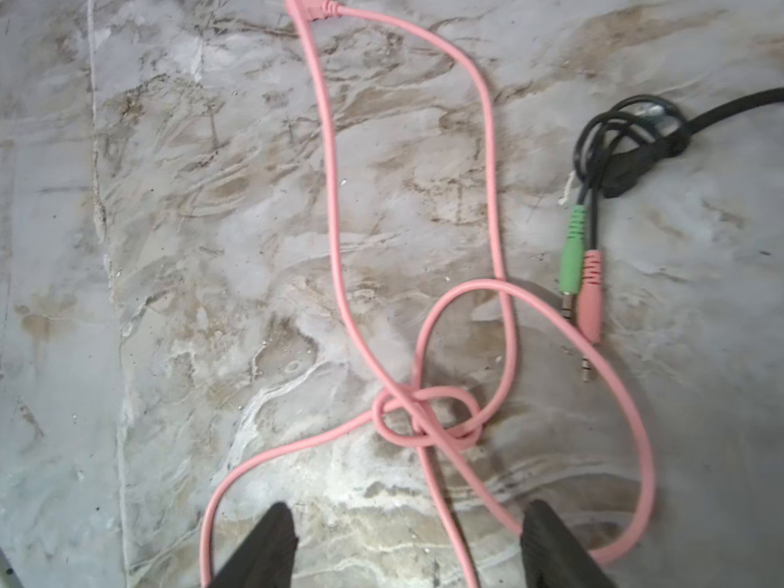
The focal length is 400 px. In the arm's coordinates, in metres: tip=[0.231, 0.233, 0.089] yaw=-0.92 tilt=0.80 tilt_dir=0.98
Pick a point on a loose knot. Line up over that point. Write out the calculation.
Loose knot: pixel (429, 422)
Where the gripper would land: (462, 478)
Gap right in the image ≈ -0.011 m
Gap up in the image ≈ 0.020 m
Image right, in the arm's axes = (cos(yaw), sin(yaw)) = (cos(-0.92), sin(-0.92)) = (0.606, -0.796)
Image up, in the arm's axes = (-sin(yaw), cos(yaw)) = (0.796, 0.606)
Move = gap right × image right + gap up × image up = -0.011 × (0.606, -0.796) + 0.020 × (0.796, 0.606) = (0.009, 0.021) m
New position = tip + move = (0.231, 0.233) + (0.009, 0.021) = (0.240, 0.254) m
Distance to move = √(0.009² + 0.021²) = 0.023 m
Lined up to begin with (within 0.02 m)? 0.023 ≥ 0.02, so no
